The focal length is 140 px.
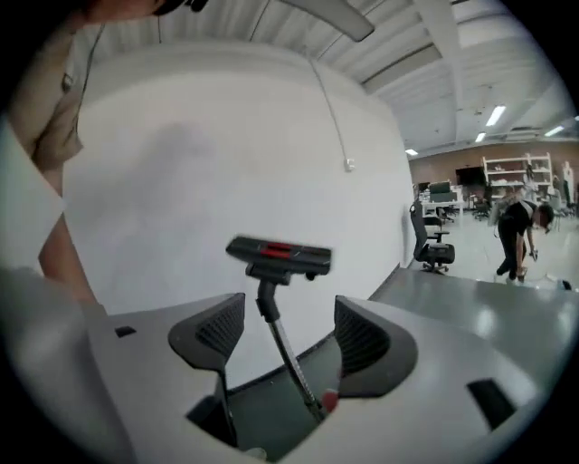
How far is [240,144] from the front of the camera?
59.7cm

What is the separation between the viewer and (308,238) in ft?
2.64

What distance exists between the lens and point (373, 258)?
1165mm

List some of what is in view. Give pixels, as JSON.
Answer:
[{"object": "wand", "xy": [285, 349]}]

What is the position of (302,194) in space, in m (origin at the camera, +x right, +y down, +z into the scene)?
(0.077, -0.211, 0.776)

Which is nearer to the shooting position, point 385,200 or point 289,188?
point 289,188

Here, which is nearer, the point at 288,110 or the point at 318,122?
the point at 288,110

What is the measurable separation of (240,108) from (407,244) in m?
2.49

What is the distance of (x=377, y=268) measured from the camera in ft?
4.02

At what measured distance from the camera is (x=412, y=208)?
1509 millimetres

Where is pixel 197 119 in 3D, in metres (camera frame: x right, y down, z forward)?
(-0.449, -0.547, 0.483)

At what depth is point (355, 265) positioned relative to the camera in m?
1.04

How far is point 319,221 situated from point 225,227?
1.782 ft

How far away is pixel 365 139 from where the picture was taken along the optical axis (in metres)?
1.10

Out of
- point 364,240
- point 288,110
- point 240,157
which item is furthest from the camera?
point 364,240

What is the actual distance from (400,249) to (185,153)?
2.29m

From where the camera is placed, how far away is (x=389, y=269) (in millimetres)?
1372

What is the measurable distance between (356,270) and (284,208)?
803mm
